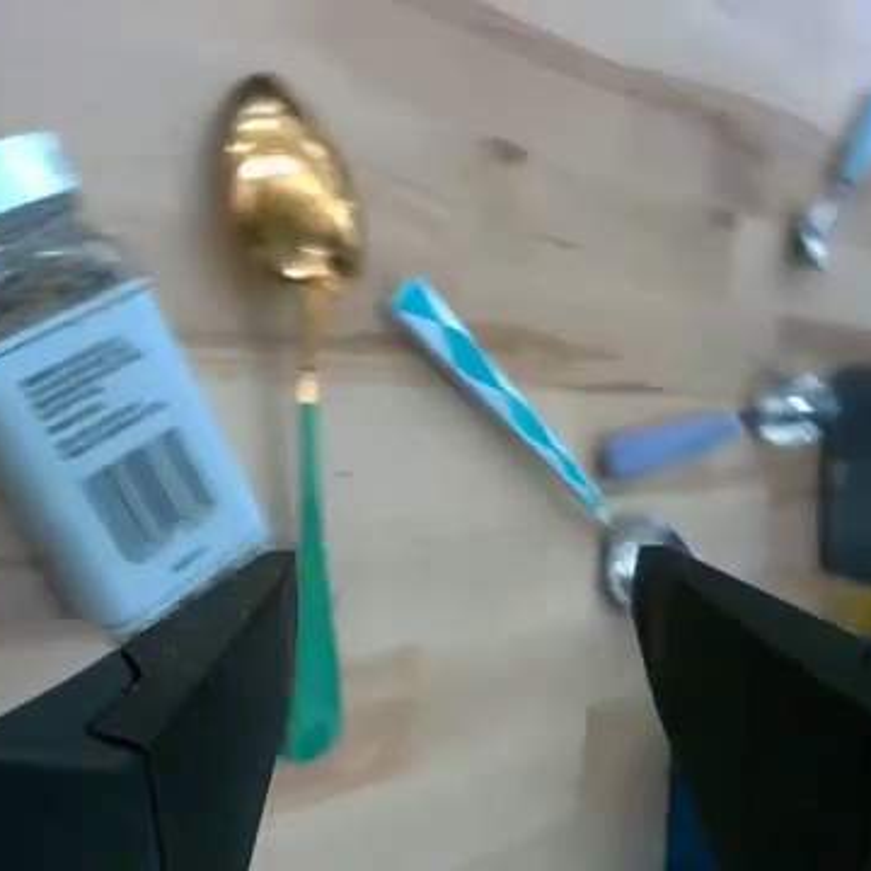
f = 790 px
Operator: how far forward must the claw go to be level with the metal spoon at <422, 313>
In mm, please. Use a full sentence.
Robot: Only counting the approach direction, the metal spoon at <422, 313> is forward of the fingertip plane by 148 millimeters.
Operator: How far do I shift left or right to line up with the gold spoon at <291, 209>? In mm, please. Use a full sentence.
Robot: Measured sideways from the fingers, the position of the gold spoon at <291, 209> is 40 millimeters left.
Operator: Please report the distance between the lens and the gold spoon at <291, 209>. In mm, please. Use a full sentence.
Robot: From the viewpoint of this photo, the gold spoon at <291, 209> is 215 millimeters away.
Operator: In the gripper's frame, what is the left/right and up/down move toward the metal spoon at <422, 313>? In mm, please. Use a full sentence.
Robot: Centering the claw on the metal spoon at <422, 313> means moving it 3 millimeters left and 10 millimeters up.
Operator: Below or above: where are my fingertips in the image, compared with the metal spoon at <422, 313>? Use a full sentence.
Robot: In the image, the fingertips are below the metal spoon at <422, 313>.
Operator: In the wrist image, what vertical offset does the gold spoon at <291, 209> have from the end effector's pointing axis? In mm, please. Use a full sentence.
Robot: In the wrist camera image, the vertical offset of the gold spoon at <291, 209> from the gripper's pointing line is 42 millimeters up.
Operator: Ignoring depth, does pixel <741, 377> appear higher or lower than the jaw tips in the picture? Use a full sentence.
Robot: Pixel <741, 377> is higher in the picture.
